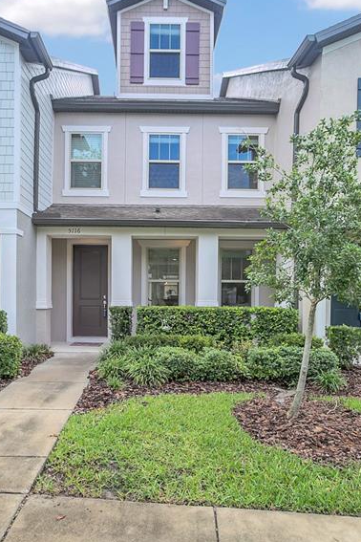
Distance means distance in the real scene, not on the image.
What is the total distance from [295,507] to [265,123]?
30.7 feet

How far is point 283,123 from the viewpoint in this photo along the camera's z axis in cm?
997

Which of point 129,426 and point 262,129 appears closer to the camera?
point 129,426

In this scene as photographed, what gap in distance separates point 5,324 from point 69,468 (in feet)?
16.1

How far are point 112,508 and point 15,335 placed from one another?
5735mm

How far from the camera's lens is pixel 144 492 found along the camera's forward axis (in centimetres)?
296

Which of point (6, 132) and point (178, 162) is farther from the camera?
point (178, 162)

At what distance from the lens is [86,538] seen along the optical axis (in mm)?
2414

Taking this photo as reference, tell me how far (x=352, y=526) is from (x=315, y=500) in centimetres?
30

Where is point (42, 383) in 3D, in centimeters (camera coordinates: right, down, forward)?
(-215, 176, 606)

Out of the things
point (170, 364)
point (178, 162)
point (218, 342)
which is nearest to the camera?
point (170, 364)

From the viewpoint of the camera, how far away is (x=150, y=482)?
310 centimetres

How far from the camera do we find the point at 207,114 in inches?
400

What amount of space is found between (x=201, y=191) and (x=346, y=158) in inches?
227

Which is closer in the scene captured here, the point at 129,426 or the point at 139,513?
the point at 139,513

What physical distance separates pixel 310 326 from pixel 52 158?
7859 millimetres

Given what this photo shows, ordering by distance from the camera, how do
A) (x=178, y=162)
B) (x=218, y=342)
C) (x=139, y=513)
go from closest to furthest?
1. (x=139, y=513)
2. (x=218, y=342)
3. (x=178, y=162)

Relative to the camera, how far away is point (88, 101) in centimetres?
988

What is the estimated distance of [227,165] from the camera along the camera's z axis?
10.2 meters

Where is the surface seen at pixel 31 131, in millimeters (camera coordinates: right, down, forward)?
(-3214, -2978, 8618)

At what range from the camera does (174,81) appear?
418 inches

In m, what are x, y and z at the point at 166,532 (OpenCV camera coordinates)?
(-0.09, 1.70, 2.51)

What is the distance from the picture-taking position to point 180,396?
17.9 ft
